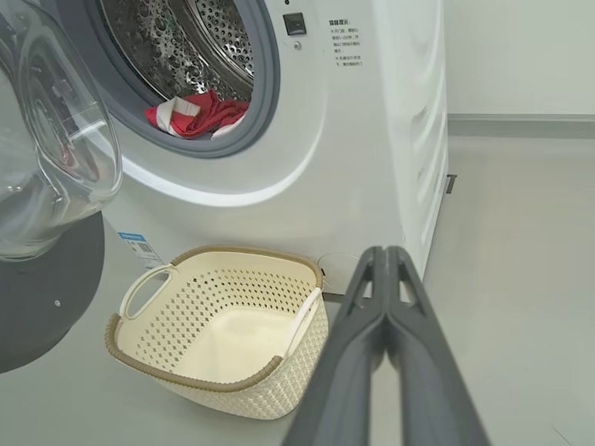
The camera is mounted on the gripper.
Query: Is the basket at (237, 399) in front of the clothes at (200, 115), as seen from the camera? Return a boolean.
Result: true
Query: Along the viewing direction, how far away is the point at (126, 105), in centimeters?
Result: 61.5 centimeters or so.
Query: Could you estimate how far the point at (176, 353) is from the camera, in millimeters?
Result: The depth is 660 millimeters.
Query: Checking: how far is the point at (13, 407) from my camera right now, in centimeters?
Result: That's 71.2 centimeters.
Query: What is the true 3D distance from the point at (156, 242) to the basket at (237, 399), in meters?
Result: Best guess: 0.371 meters.
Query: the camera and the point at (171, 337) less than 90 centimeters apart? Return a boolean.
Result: true
